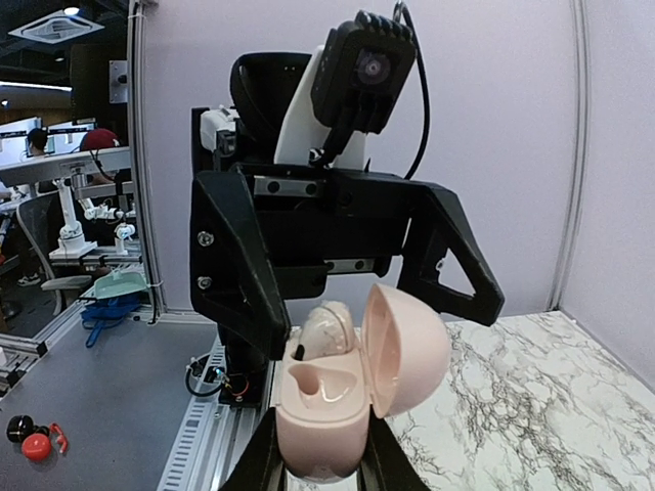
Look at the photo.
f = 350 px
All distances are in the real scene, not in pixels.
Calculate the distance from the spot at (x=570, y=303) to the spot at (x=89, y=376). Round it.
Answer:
approx. 111 cm
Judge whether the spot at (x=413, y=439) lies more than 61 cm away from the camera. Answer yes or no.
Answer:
no
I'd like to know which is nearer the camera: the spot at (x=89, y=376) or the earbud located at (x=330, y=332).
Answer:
the earbud located at (x=330, y=332)
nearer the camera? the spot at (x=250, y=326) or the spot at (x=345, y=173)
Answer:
the spot at (x=250, y=326)
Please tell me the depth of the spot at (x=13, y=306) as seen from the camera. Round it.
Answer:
approx. 221 cm
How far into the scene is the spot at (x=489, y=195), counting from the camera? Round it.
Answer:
approx. 74 cm
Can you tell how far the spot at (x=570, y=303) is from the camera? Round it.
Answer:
approx. 75 cm
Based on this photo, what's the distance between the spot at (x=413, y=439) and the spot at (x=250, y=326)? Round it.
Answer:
approx. 43 cm
